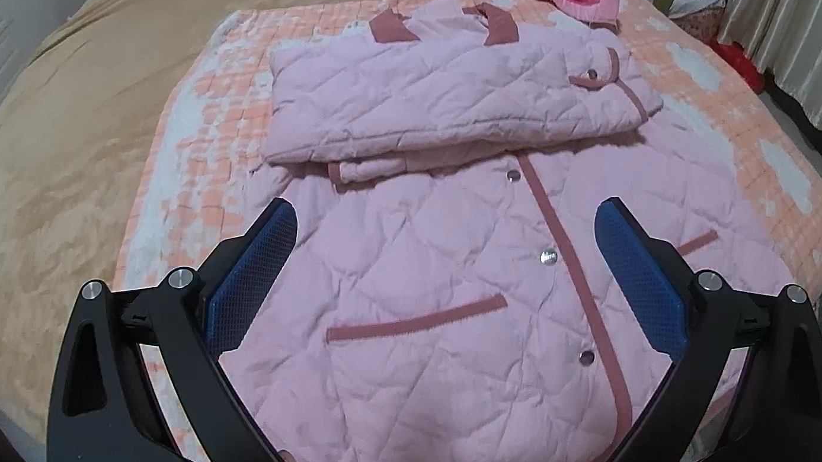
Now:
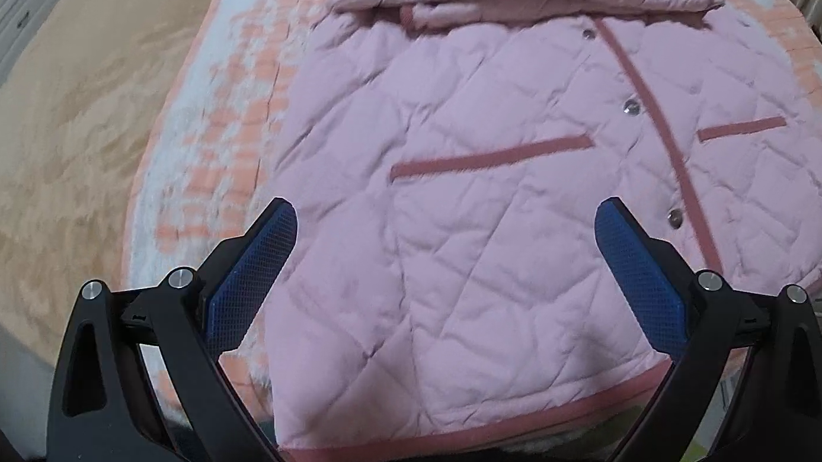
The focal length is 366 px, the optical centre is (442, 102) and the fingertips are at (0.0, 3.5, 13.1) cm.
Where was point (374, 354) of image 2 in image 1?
out of view
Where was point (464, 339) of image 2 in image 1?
out of view
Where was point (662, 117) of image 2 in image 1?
[578, 264]
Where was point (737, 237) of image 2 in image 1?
[651, 366]
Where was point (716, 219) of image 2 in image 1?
[628, 355]
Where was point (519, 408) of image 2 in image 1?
out of view
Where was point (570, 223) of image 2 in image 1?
[480, 378]
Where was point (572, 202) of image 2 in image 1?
[483, 361]
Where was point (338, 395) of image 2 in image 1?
out of view
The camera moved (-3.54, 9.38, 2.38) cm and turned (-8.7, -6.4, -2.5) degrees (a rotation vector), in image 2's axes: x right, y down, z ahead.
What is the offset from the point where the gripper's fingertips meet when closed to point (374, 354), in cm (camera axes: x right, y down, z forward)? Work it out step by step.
In image 1: out of view, so can't triangulate
Depth ≈ 16.6 cm
Right of the camera ≈ -3.8 cm
Down from the camera ≈ 14.0 cm
From the fingertips = (right, down, depth) - fingertips = (-3.8, 14.0, 16.6) - (0.0, 3.5, 13.1) = (-3.8, 10.5, 3.5) cm
Would the fingertips close on that exact spot? no
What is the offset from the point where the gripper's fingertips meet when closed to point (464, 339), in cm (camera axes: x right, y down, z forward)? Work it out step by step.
In image 1: out of view, so can't triangulate
Depth ≈ 17.6 cm
Right of the camera ≈ 1.3 cm
Down from the camera ≈ 13.5 cm
From the fingertips = (right, down, depth) - fingertips = (1.3, 13.5, 17.6) - (0.0, 3.5, 13.1) = (1.3, 10.0, 4.5) cm
Would the fingertips close on that exact spot? no
